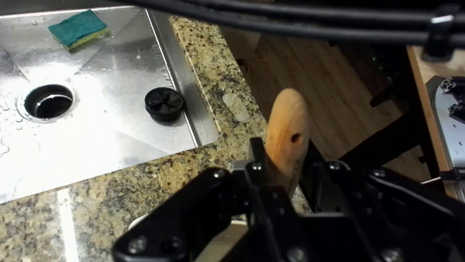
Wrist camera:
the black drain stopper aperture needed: 8.4 cm
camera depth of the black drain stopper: 60.5 cm
